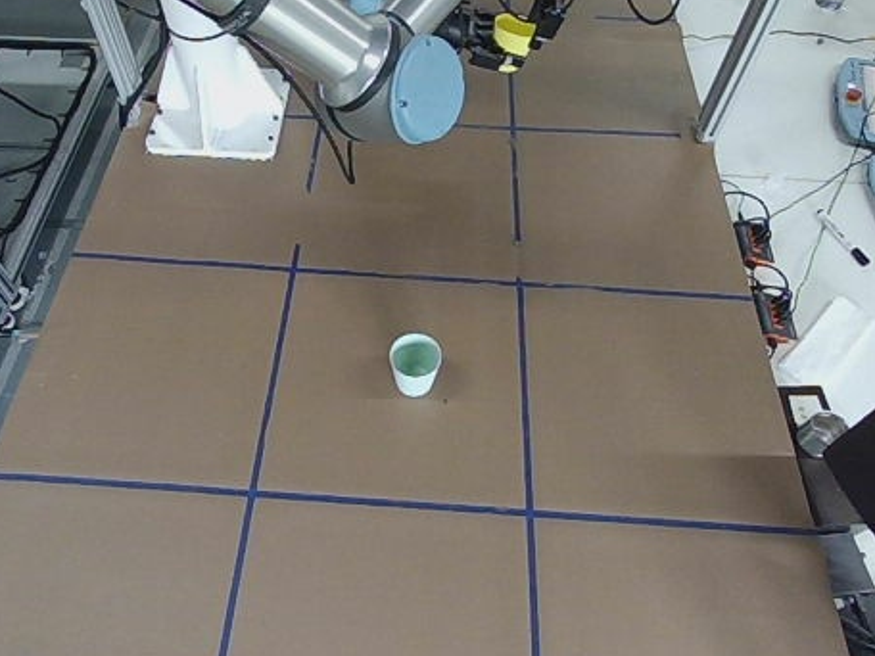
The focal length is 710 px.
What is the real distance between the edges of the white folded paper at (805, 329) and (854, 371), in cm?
10.8
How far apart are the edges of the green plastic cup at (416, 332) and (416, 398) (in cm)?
10.2
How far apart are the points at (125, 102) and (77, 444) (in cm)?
72.1
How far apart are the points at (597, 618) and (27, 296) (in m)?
1.937
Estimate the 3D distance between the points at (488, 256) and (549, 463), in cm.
39.3
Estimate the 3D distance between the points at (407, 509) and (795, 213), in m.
1.048
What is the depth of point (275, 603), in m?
0.937
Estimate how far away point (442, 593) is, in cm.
94.6
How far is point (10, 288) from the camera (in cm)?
214.1
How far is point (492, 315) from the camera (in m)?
1.197
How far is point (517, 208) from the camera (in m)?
1.338
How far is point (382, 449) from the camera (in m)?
1.059
